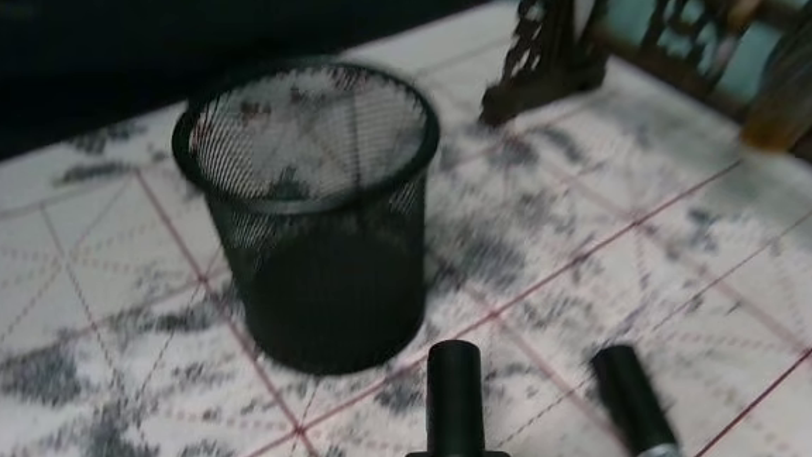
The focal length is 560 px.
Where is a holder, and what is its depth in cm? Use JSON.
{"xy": [313, 208], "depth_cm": 16.2}
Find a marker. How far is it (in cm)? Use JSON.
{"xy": [454, 405], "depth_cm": 16.7}
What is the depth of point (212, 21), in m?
0.44
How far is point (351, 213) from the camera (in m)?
0.17
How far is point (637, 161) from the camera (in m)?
0.34
